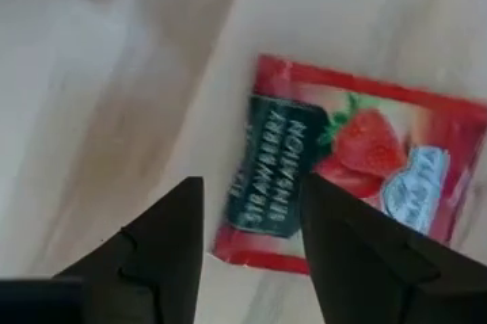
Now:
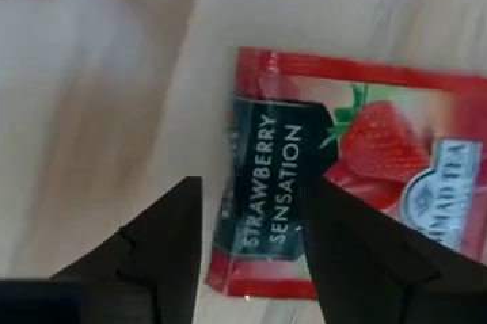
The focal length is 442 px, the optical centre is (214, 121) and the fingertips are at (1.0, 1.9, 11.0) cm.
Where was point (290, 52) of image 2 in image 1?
[301, 63]
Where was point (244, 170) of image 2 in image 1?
[254, 156]
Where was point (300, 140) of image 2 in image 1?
[303, 136]
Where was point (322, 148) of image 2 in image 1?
[319, 143]
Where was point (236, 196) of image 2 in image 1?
[245, 178]
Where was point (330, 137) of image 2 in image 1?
[326, 135]
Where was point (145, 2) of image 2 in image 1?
[178, 27]
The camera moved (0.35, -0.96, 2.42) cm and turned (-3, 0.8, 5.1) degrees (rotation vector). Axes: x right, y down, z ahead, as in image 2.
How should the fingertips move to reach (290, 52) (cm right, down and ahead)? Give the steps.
Match in image 1: (301, 63)
Lens distortion: small
With the camera's turn undone = (301, 63) rotated by (3, -0.8, -5.1) degrees = (289, 32)
Shift in y = 32 - 52 = -20 px
Pixels from centre = 32 - 121 = -89 px
Depth = (focal length * move down - pixels from centre * move ahead) / shift = (442 * (-0.96) - (-89) * 2.42) / (-20) = (-424.32 - (-215.38)) / (-20) = -208.94 / (-20) = 10.4 cm
Right of the camera = (x - centre x) * depth / focal length = (290 - 214) * 10.4 / 442 = 1.8 cm
Down from the camera = (y - centre y) * depth / focal length = (52 - 121) * 10.4 / 442 = -1.6 cm
From the fingertips = (right, down, depth) - fingertips = (1.8, -1.6, 10.4) - (1.0, 1.9, 11.0) = (0.8, -3.5, -0.6) cm
Would closing now pinch that exact spot? no
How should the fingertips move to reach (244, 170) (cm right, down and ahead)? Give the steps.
Match in image 1: (254, 156)
Lens distortion: small
With the camera's turn undone = (254, 156) rotated by (3, -0.8, -5.1) degrees = (250, 129)
Shift in y = 129 - 170 = -41 px
Pixels from centre = 129 - 121 = 8 px
Depth = (focal length * move down - pixels from centre * move ahead) / shift = (442 * (-0.96) - 8 * 2.42) / (-41) = (-424.32 - 19.36) / (-41) = -443.68 / (-41) = 10.8 cm
Right of the camera = (x - centre x) * depth / focal length = (244 - 214) * 10.8 / 442 = 0.7 cm
Down from the camera = (y - centre y) * depth / focal length = (170 - 121) * 10.8 / 442 = 1.2 cm
From the fingertips = (right, down, depth) - fingertips = (0.7, 1.2, 10.8) - (1.0, 1.9, 11.0) = (-0.3, -0.7, -0.2) cm
Would closing now pinch that exact spot? yes
